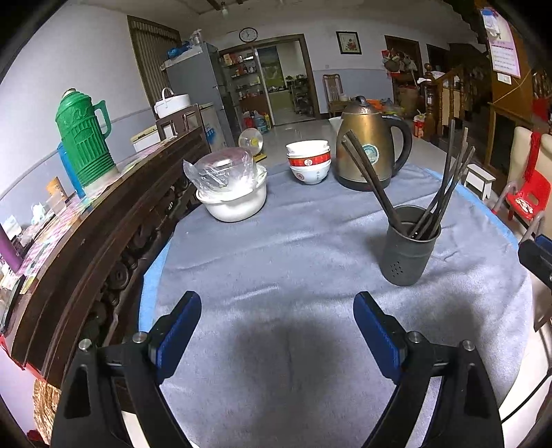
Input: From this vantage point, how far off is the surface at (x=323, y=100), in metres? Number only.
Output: 3.703
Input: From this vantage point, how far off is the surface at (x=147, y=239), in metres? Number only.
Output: 0.467
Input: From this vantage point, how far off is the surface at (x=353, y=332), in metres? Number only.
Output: 0.251
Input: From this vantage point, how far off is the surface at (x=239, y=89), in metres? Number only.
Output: 3.613
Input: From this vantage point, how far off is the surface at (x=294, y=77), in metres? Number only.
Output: 3.746
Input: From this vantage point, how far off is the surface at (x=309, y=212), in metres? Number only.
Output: 0.475
